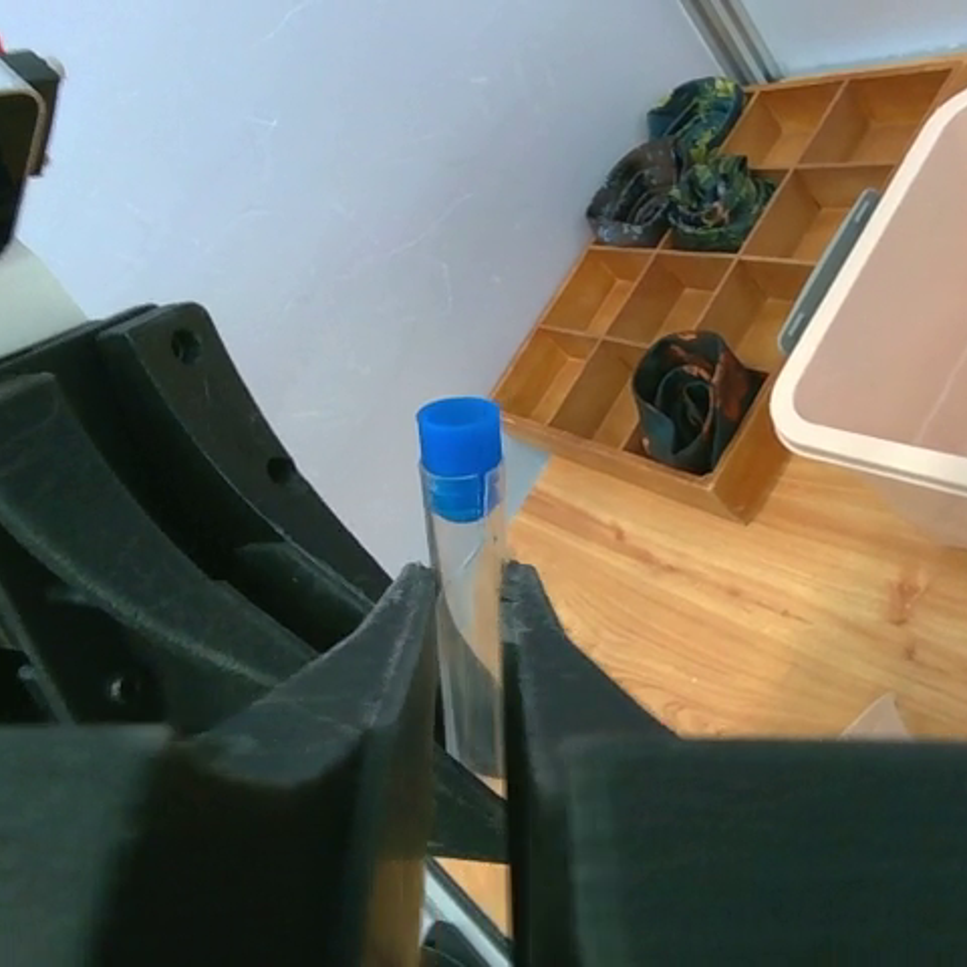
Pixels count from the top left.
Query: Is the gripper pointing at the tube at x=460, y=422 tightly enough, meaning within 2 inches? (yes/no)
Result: yes
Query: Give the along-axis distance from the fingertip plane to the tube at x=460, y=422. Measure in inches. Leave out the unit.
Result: 0.4
